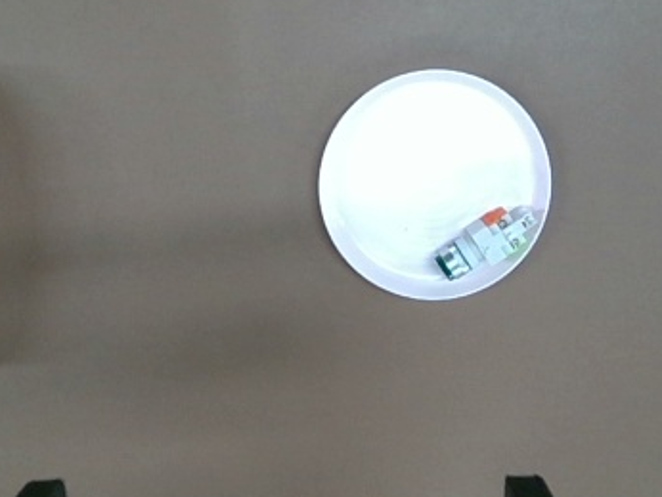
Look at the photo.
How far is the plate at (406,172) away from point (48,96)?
30.1 centimeters
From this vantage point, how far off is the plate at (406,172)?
60.0 centimeters
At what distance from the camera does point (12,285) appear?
63.8 centimeters
